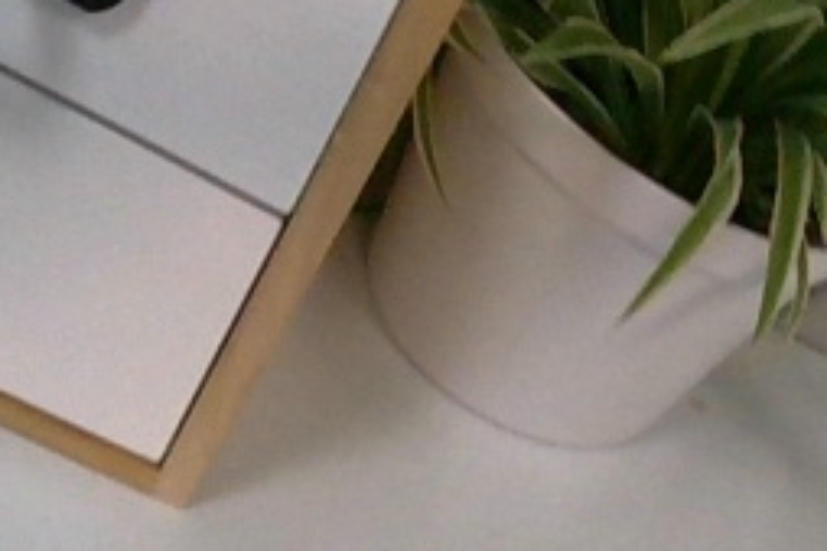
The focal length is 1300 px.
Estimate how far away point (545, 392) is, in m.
0.482
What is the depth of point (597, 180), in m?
0.405
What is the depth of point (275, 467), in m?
0.428
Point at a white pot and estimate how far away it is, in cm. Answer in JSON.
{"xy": [512, 272], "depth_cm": 44.6}
